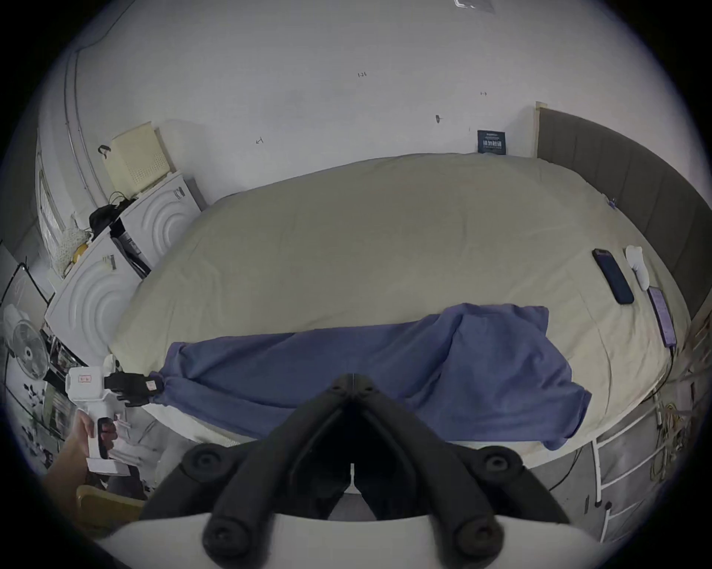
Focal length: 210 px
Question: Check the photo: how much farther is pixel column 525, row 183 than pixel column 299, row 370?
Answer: Roughly 26.0 centimeters

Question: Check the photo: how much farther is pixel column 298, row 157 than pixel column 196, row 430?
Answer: Roughly 78.1 centimeters

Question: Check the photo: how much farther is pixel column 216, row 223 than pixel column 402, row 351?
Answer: Roughly 56.8 centimeters

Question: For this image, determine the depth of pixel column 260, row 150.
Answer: Roughly 98.1 centimeters

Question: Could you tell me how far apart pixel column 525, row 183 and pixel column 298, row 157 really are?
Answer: Roughly 109.4 centimeters

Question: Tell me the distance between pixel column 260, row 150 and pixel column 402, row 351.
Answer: Roughly 129.6 centimeters

